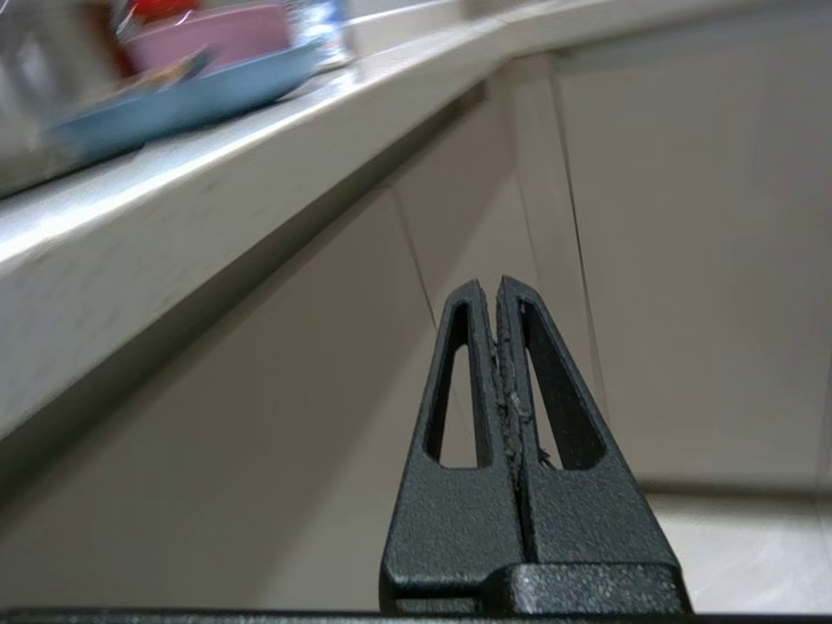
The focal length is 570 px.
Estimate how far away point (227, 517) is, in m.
0.26
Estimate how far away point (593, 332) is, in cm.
86.1
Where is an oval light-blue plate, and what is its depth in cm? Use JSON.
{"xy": [126, 131], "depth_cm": 34.3}
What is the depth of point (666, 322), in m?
0.82
